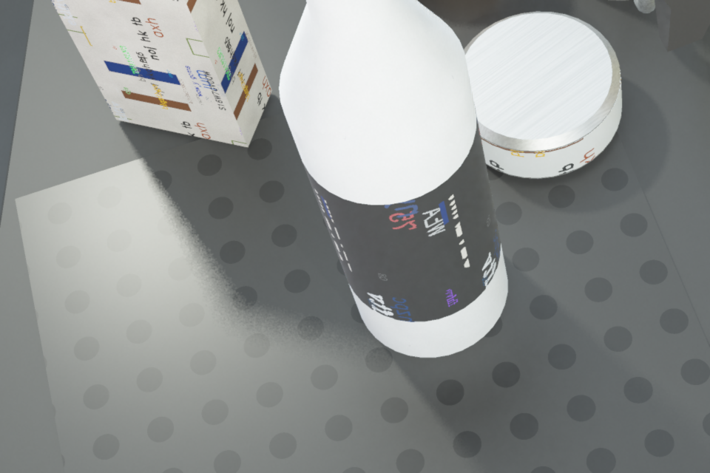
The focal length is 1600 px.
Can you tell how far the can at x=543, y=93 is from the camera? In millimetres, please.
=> Around 802 millimeters.
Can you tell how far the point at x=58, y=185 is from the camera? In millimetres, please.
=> Around 869 millimeters.
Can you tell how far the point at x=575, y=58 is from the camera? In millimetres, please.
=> Around 810 millimeters.
